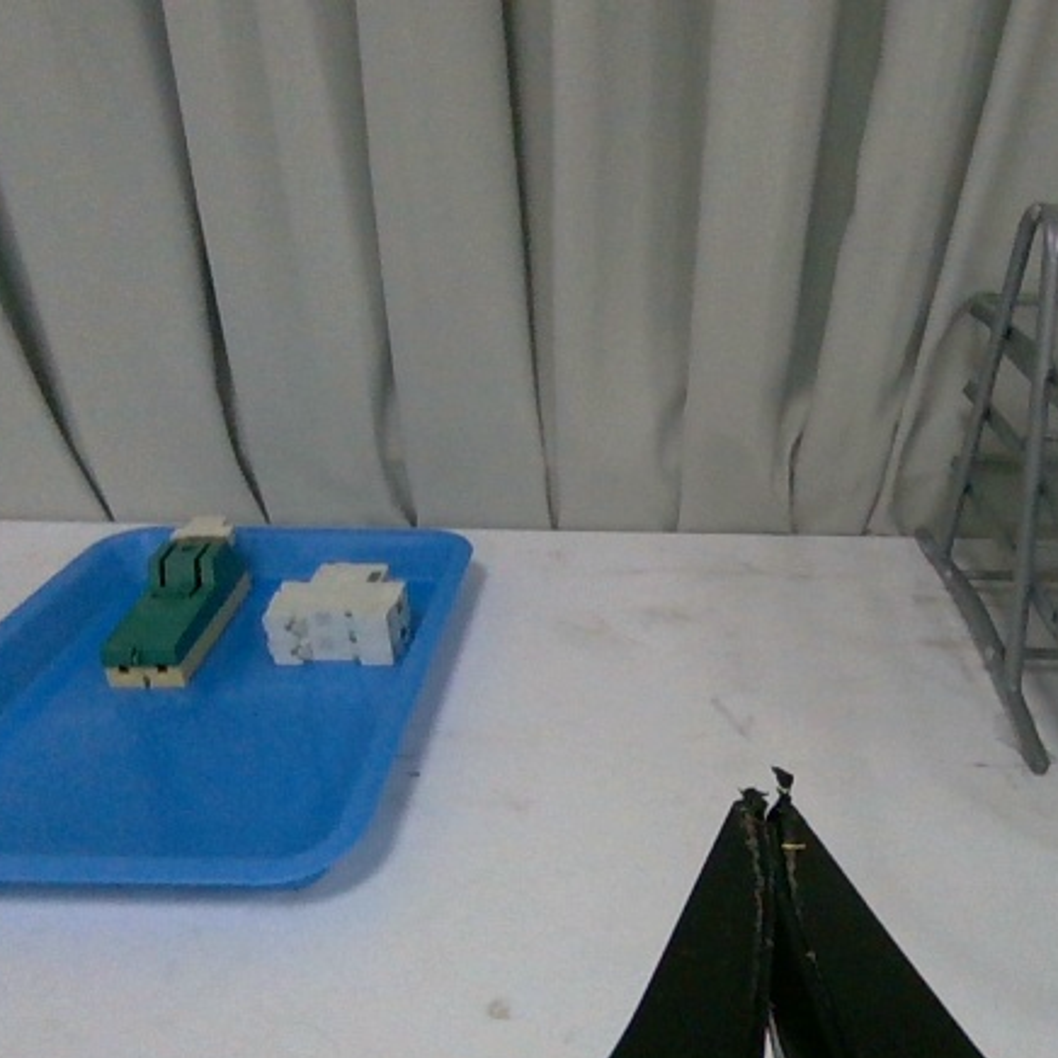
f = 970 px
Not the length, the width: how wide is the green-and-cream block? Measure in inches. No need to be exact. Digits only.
2
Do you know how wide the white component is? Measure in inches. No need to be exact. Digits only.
3
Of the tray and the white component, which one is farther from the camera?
white component
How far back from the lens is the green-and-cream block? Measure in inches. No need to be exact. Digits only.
23
